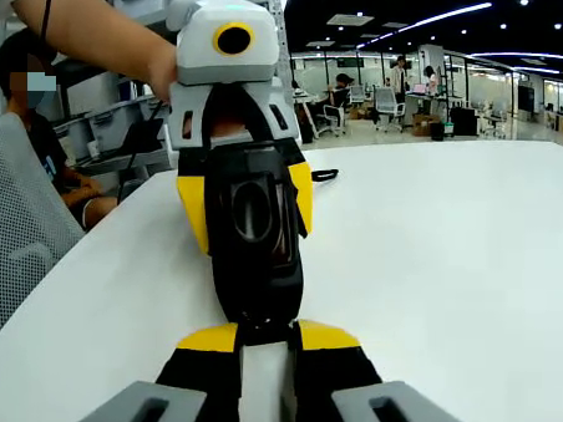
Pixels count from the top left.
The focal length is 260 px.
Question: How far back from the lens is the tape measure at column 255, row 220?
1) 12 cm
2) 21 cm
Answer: 1

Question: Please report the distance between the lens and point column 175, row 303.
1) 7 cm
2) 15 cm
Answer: 2

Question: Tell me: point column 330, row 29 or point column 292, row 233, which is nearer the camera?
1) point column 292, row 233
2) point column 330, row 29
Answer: 1

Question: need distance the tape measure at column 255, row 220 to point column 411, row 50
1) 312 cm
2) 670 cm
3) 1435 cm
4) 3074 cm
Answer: 2

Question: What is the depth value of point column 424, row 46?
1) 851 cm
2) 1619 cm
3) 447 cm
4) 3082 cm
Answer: 3

